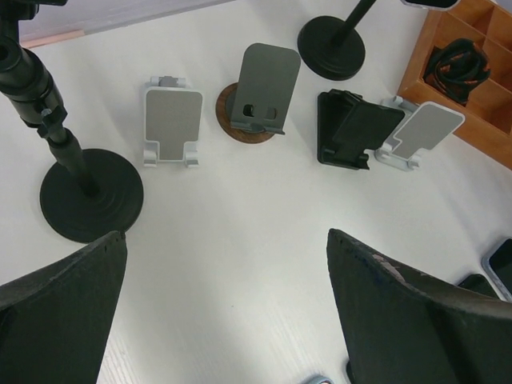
> Measure the gap from the fingertips to the empty pole stand at <91, 196>.
[1] 0.624 m
[2] 0.186 m
[3] 0.417 m
[4] 0.279 m
[4] 0.279 m
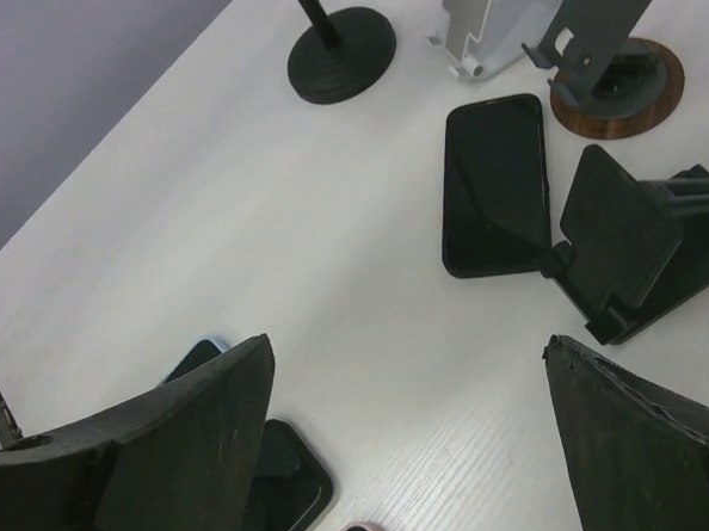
> Measure the gap from the fingertips to the black folding stand at <627, 239>.
[1] 0.158 m
[2] 0.250 m
[1] 0.158 m
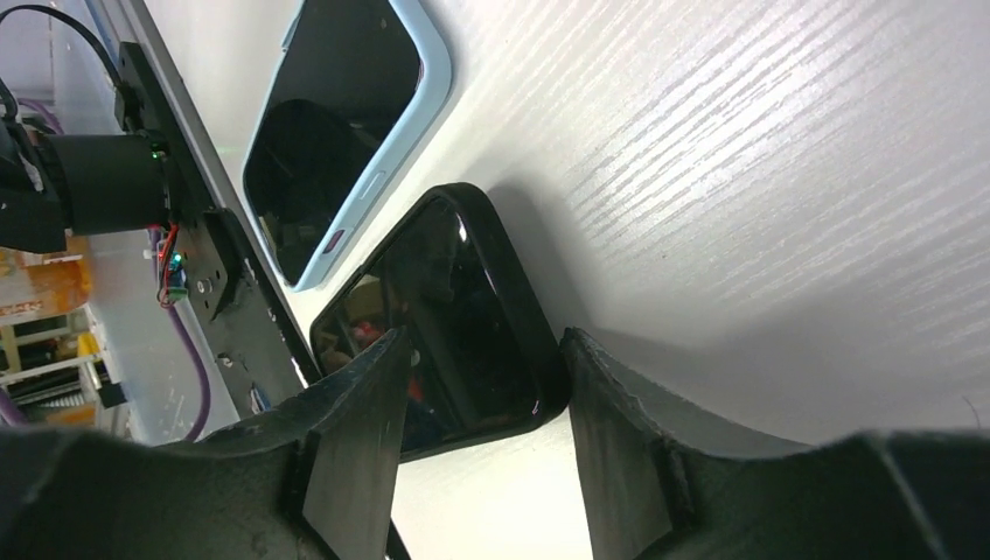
> Measure the gap from the fingertips to the black phone.
[1] 0.049 m
[2] 0.024 m
[3] 0.012 m
[4] 0.100 m
[3] 0.012 m
